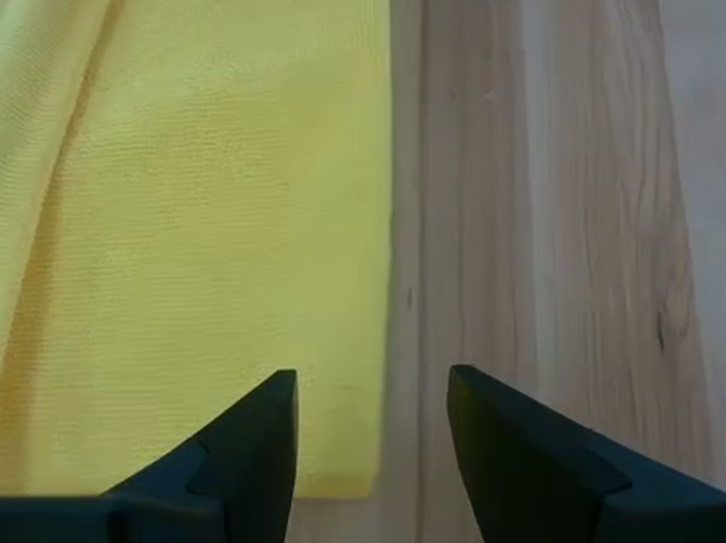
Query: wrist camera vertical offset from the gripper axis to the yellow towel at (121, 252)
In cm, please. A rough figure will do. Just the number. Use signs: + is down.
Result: -1
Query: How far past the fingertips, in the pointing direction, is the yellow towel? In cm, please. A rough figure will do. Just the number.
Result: 8
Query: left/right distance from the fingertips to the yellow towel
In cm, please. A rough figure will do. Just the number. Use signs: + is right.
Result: -8
